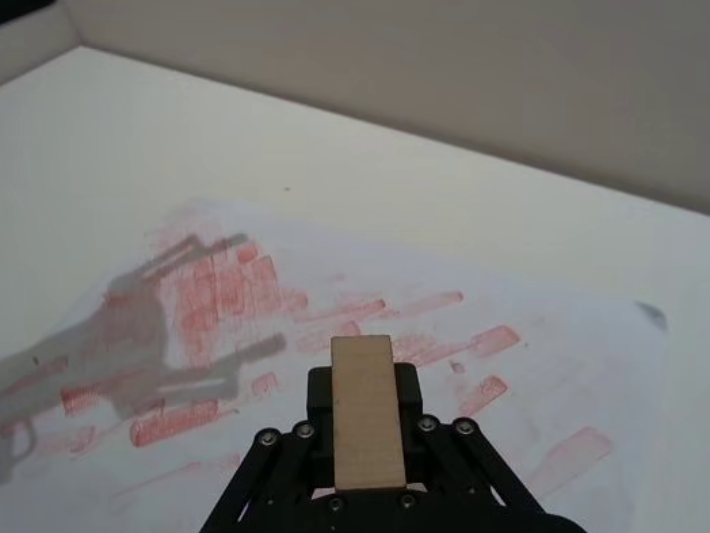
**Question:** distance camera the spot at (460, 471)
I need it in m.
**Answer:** about 0.134 m

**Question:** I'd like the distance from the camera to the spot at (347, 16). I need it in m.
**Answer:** about 0.345 m

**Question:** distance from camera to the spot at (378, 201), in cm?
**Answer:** about 32.4 cm

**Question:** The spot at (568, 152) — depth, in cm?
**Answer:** about 31.2 cm

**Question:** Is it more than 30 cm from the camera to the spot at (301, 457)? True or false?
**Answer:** false

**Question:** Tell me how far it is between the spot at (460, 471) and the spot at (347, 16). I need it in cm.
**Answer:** about 30.3 cm

